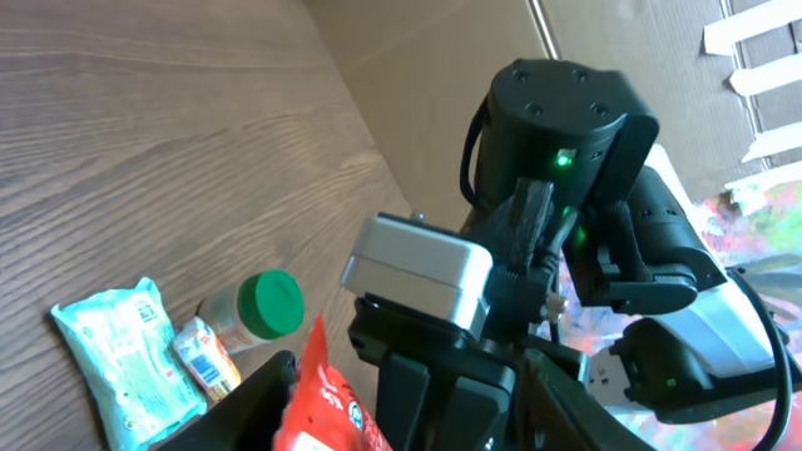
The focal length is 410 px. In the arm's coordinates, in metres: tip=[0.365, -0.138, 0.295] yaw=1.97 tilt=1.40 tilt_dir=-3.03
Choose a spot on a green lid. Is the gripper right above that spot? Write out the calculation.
Green lid: pixel (271, 296)
Where the gripper would land: left of the image
Offset right in the image ≈ 0.130 m
Offset up in the image ≈ 0.182 m
Image right, in the arm's axes = (cos(yaw), sin(yaw)) = (cos(1.97), sin(1.97)) = (-0.389, 0.921)
Image up, in the arm's axes = (-sin(yaw), cos(yaw)) = (-0.921, -0.389)
Move = offset right × image right + offset up × image up = 0.130 × (-0.389, 0.921) + 0.182 × (-0.921, -0.389) = (-0.218, 0.049) m
Goal = tip + move = (0.365, -0.138) + (-0.218, 0.049) = (0.147, -0.089) m
Length of the move = √((-0.218)² + 0.049²) = 0.223 m
Lined up (within 0.02 m)? 0.223 ≥ 0.02, so no
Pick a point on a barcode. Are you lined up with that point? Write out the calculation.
Barcode: pixel (207, 371)
Where the gripper would land: left of the image
Offset right in the image ≈ 0.118 m
Offset up in the image ≈ 0.112 m
Image right, in the arm's axes = (cos(yaw), sin(yaw)) = (cos(1.97), sin(1.97)) = (-0.389, 0.921)
Image up, in the arm's axes = (-sin(yaw), cos(yaw)) = (-0.921, -0.389)
Move = offset right × image right + offset up × image up = 0.118 × (-0.389, 0.921) + 0.112 × (-0.921, -0.389) = (-0.149, 0.065) m
Goal = tip + move = (0.365, -0.138) + (-0.149, 0.065) = (0.216, -0.073) m
Length of the move = √((-0.149)² + 0.065²) = 0.163 m
Lined up (within 0.02 m)? 0.163 ≥ 0.02, so no
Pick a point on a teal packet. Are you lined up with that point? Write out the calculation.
Teal packet: pixel (115, 326)
Where the gripper would land: left of the image
Offset right in the image ≈ 0.043 m
Offset up in the image ≈ 0.123 m
Image right, in the arm's axes = (cos(yaw), sin(yaw)) = (cos(1.97), sin(1.97)) = (-0.389, 0.921)
Image up, in the arm's axes = (-sin(yaw), cos(yaw)) = (-0.921, -0.389)
Move = offset right × image right + offset up × image up = 0.043 × (-0.389, 0.921) + 0.123 × (-0.921, -0.389) = (-0.130, -0.008) m
Goal = tip + move = (0.365, -0.138) + (-0.130, -0.008) = (0.235, -0.146) m
Length of the move = √((-0.130)² + (-0.008)²) = 0.130 m
Lined up (within 0.02 m)? 0.130 ≥ 0.02, so no
